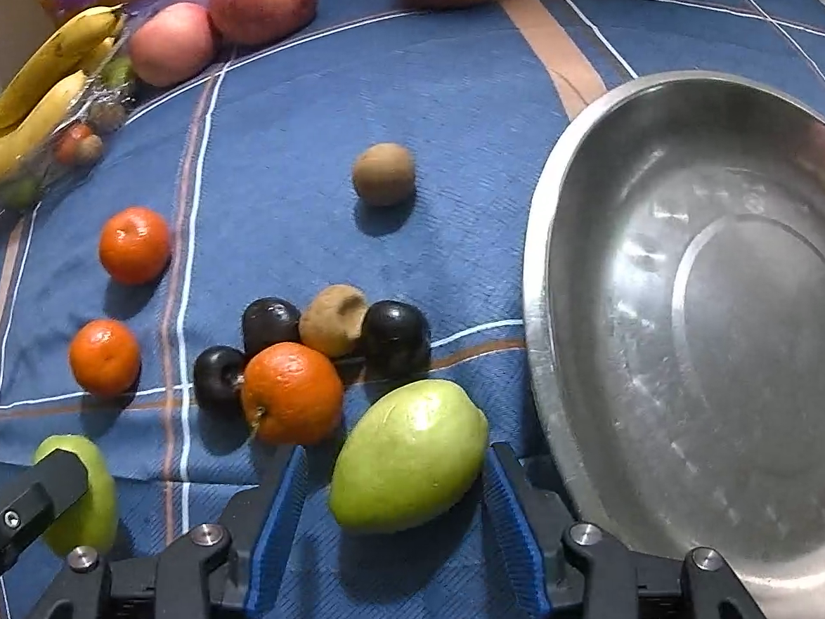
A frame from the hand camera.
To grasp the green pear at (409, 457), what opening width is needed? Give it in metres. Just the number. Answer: 0.04
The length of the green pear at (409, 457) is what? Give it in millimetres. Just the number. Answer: 53
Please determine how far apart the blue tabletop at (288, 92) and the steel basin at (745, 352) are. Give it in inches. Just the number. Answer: 10
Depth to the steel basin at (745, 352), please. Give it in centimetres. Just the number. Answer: 12
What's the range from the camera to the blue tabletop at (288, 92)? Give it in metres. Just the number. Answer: 0.21
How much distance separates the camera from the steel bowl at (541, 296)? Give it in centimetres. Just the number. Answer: 12
